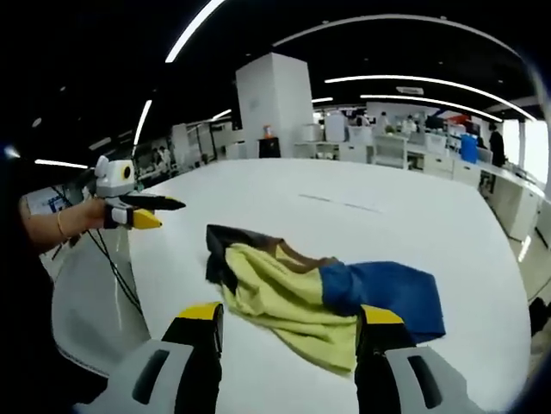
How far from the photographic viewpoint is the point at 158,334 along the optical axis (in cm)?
20.4

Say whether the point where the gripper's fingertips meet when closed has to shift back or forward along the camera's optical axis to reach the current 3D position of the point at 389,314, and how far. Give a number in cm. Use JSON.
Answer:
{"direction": "back", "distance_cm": 4.6}

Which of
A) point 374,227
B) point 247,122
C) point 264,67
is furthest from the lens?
point 247,122

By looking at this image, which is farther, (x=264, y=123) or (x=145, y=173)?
(x=145, y=173)

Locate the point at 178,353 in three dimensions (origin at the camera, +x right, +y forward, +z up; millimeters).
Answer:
(-43, 50, -53)

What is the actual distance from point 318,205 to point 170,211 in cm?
62.0

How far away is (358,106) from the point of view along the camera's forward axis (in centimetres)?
464.2

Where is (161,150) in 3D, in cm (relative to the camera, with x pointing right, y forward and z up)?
(-368.2, 420.9, 211.6)

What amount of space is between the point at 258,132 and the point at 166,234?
3167mm

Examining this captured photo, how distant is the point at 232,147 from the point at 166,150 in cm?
387.7

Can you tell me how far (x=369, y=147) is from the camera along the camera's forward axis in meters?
2.054

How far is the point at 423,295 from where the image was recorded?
19.7 cm

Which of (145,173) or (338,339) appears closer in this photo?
(338,339)

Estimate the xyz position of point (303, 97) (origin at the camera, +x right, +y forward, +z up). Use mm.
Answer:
(362, 3030, 2470)

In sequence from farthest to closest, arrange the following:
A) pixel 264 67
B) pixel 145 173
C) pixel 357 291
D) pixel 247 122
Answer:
pixel 145 173
pixel 247 122
pixel 264 67
pixel 357 291

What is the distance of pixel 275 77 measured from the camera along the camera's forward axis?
244.6cm

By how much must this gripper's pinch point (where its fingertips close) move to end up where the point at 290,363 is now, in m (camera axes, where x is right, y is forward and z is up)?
(-0.005, 0.041, -0.112)

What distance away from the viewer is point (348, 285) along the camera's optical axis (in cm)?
22.4

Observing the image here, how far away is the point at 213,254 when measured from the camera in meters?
0.316

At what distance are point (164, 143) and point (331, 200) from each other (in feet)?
18.755

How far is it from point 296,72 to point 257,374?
13.182ft

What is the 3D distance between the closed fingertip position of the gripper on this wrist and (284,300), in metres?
0.120

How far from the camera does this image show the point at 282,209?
1.795 ft

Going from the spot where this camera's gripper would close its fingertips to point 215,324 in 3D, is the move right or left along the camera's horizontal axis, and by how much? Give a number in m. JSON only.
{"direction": "left", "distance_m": 0.046}

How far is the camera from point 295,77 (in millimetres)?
2728

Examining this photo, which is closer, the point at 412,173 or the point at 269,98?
the point at 412,173

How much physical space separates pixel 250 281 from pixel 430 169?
231.6cm
